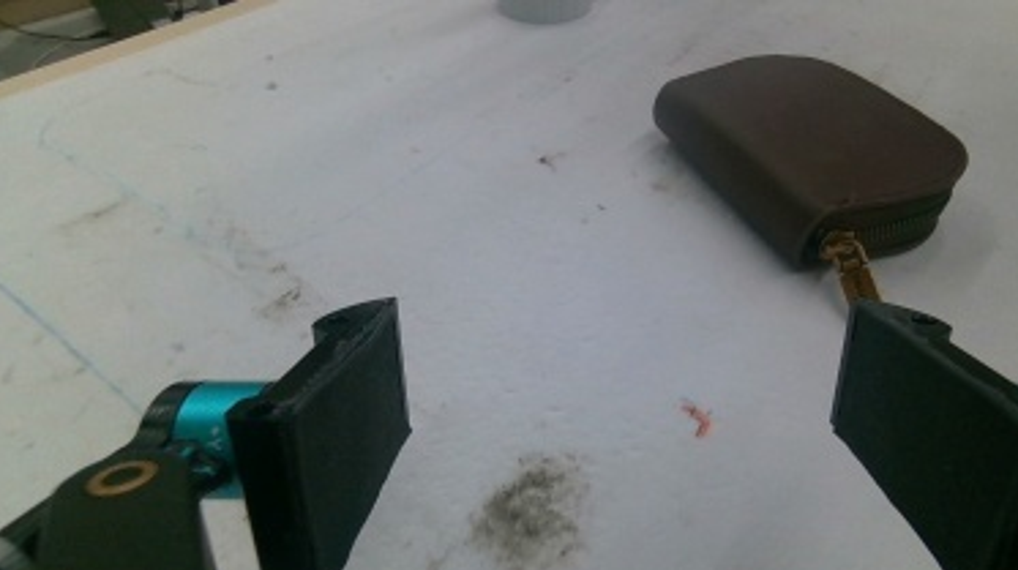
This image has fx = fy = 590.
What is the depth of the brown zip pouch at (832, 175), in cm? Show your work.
Real size ≈ 11.6 cm
Edges: (678, 80), (929, 234)
Size in pixels = sqrt((929 - 678)^2 + (234 - 80)^2) = 294 px
Depth = focal length * real size / size in pixels = 590 * 11.6 / 294 = 23.3 cm
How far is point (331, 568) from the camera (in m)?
0.076
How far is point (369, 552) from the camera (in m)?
0.138
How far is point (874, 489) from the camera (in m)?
0.153
